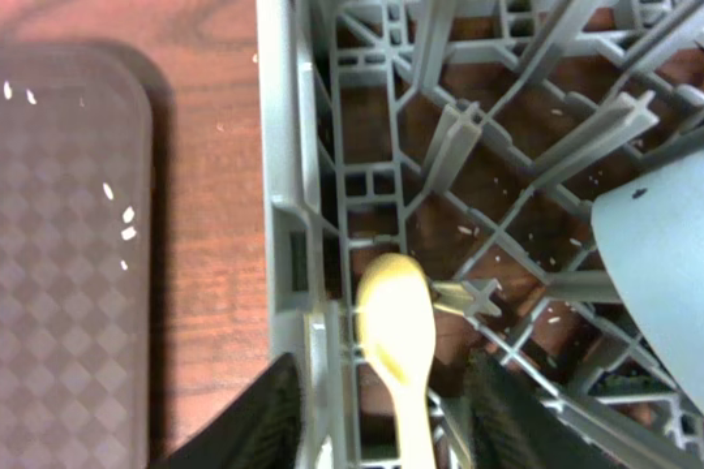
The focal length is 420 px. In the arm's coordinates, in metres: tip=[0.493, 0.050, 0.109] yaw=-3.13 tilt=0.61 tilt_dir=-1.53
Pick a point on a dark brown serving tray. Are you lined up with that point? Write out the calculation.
Dark brown serving tray: at (41, 235)
Going straight down, the gripper lands at: (379, 353)
Gap right in the picture ≈ -0.175 m
Gap up in the picture ≈ 0.054 m
Picture right, in the arm's axes = (cos(yaw), sin(yaw)) = (cos(-3.13), sin(-3.13)) = (-1.000, -0.012)
Picture up, in the arm's axes = (-sin(yaw), cos(yaw)) = (0.012, -1.000)
Move = gap right × picture right + gap up × picture up = -0.175 × (-1.000, -0.012) + 0.054 × (0.012, -1.000) = (0.176, -0.052) m
New position = tip + move = (0.493, 0.050) + (0.176, -0.052) = (0.669, -0.002) m
Distance to move = √(0.176² + (-0.052)²) = 0.184 m
Lined up (within 0.02 m)? 0.184 ≥ 0.02, so no
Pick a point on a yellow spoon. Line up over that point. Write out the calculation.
Yellow spoon: at (399, 325)
Going straight down, the gripper lands at: (379, 353)
Gap right in the picture ≈ 0.008 m
Gap up in the picture ≈ 0.011 m
Picture right, in the arm's axes = (cos(yaw), sin(yaw)) = (cos(-3.13), sin(-3.13)) = (-1.000, -0.012)
Picture up, in the arm's axes = (-sin(yaw), cos(yaw)) = (0.012, -1.000)
Move = gap right × picture right + gap up × picture up = 0.008 × (-1.000, -0.012) + 0.011 × (0.012, -1.000) = (-0.008, -0.011) m
New position = tip + move = (0.493, 0.050) + (-0.008, -0.011) = (0.485, 0.039) m
Distance to move = √((-0.008)² + (-0.011)²) = 0.014 m
Lined up to begin with (within 0.02 m)? 0.014 < 0.02, so yes
